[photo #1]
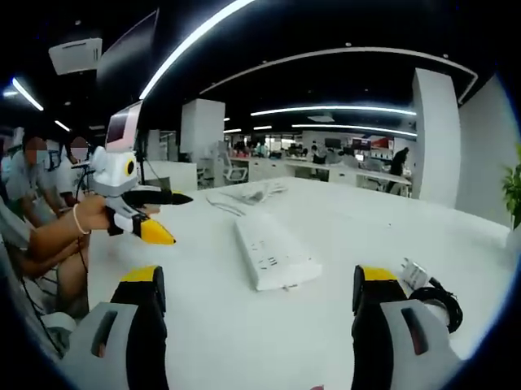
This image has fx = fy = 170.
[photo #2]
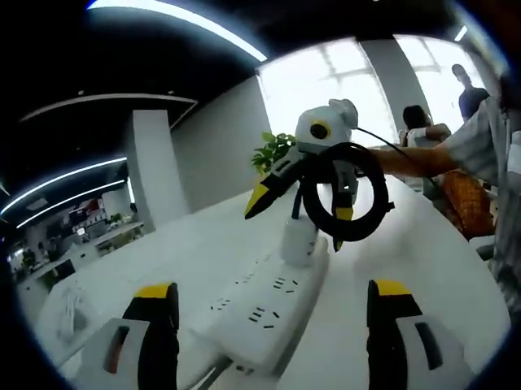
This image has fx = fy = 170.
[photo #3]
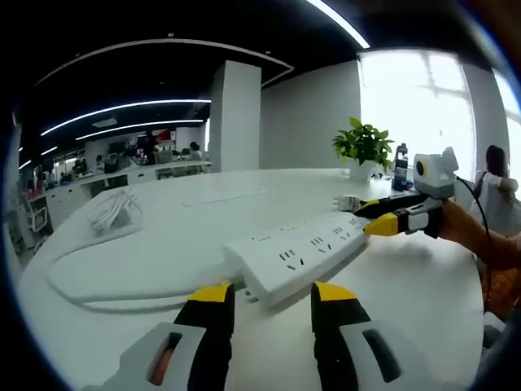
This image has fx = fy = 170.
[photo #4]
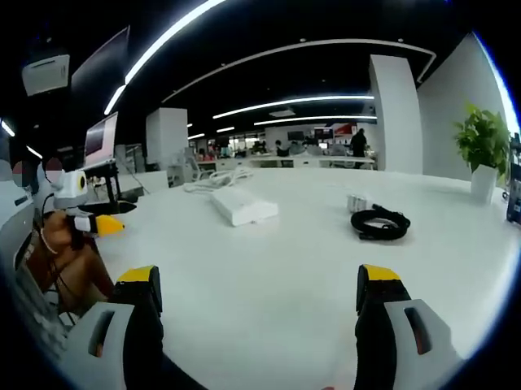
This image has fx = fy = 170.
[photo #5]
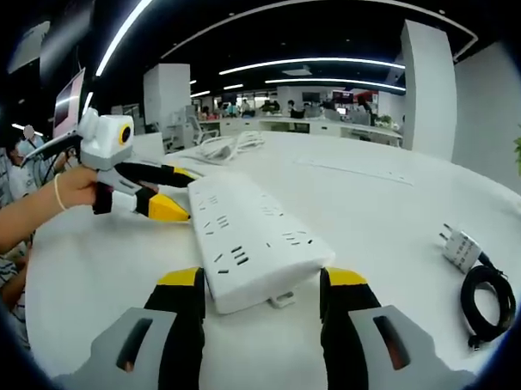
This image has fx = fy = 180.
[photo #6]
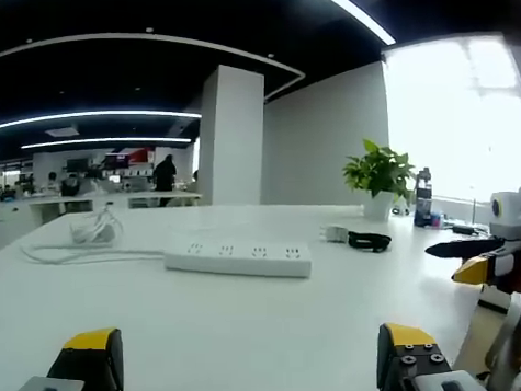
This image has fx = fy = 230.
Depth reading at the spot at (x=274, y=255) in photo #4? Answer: ~209 mm
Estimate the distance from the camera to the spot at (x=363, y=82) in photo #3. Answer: ~1730 mm
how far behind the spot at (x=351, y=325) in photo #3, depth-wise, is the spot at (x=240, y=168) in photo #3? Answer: ~2639 mm
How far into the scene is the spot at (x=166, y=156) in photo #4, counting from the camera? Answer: ~4195 mm
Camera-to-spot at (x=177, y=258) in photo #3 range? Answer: ~192 mm
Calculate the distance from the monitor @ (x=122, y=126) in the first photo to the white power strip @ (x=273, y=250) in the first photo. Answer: ~904 mm
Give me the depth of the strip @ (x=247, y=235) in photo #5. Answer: ~141 mm
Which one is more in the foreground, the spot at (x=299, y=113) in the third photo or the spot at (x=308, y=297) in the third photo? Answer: the spot at (x=308, y=297) in the third photo
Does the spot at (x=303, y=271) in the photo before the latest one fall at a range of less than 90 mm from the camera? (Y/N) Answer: N
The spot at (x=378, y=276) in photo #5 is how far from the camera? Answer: ~120 mm
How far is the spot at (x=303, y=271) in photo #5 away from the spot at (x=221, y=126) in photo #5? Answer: ~3199 mm
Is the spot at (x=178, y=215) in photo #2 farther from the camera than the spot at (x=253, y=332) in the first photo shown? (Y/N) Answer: Y
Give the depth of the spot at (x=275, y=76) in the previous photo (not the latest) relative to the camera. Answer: ~4705 mm
